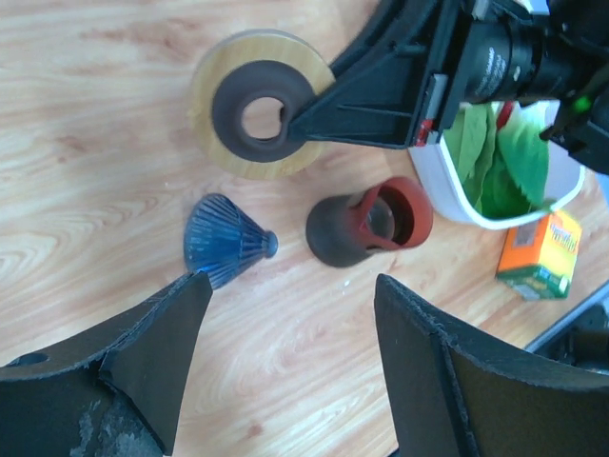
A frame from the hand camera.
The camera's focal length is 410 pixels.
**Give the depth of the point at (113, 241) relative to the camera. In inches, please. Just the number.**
16.0

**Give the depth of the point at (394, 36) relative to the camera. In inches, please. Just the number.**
9.5

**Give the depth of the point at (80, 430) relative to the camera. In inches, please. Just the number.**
2.4

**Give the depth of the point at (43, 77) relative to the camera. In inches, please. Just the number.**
15.8

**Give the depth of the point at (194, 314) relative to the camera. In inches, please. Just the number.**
5.3

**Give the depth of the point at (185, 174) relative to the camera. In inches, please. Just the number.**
17.7

